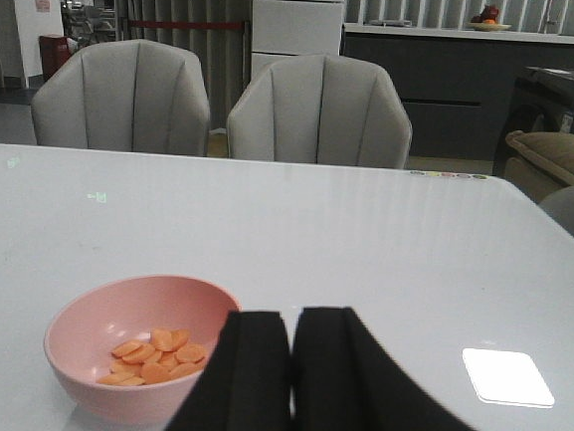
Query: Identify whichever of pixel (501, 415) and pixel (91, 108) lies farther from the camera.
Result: pixel (91, 108)
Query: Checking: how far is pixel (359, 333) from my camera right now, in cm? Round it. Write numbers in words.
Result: ten centimetres
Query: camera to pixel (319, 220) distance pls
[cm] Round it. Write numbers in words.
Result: sixty-six centimetres
